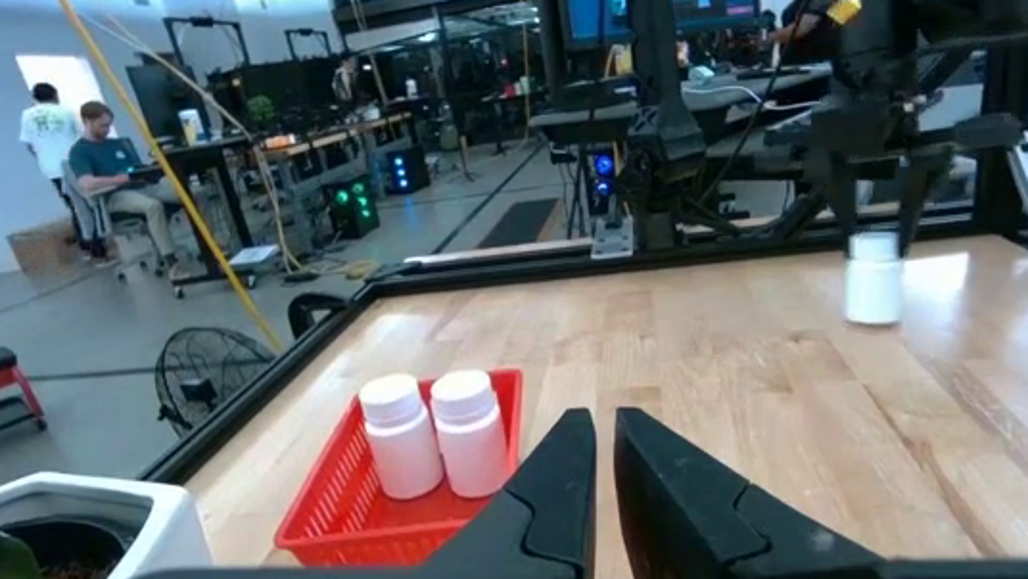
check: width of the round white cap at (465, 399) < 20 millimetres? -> no
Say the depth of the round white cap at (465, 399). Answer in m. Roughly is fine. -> That's 0.36 metres.
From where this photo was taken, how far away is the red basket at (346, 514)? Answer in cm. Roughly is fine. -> 35 centimetres or so.
